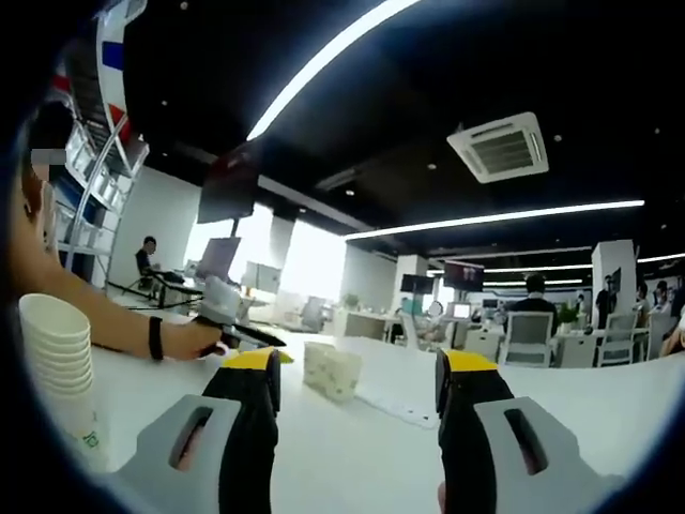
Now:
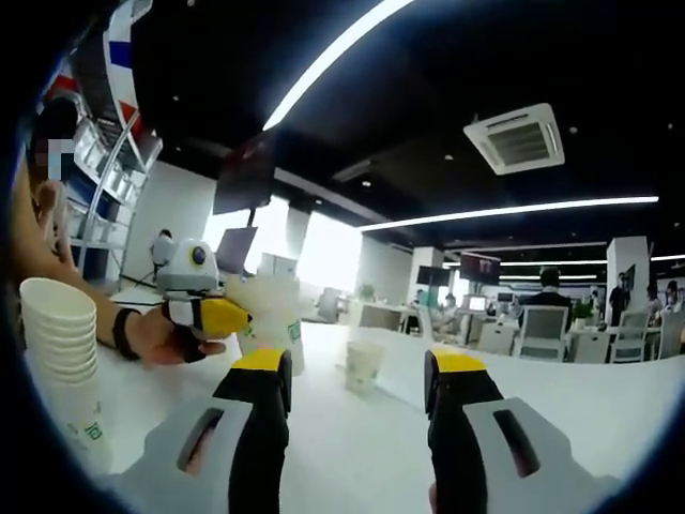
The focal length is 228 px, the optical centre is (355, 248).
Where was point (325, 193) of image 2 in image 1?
[310, 202]
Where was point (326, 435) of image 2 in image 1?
[308, 442]
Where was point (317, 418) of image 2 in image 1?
[299, 426]
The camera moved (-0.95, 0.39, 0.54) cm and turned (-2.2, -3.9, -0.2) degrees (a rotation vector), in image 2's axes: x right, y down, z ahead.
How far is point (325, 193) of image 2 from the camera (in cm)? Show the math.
Match in image 1: (310, 202)
Lens distortion: small
Corrected for the turn = (310, 202) rotated by (2.2, 3.9, 0.2) degrees = (326, 193)
Disparity in x = 326 − 325 = 1 px, too small to triangulate
Depth ≈ 465.4 cm
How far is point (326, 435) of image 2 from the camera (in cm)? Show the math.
Match in image 1: (308, 442)
Lens distortion: too large to triangulate
Depth ≈ 19.5 cm
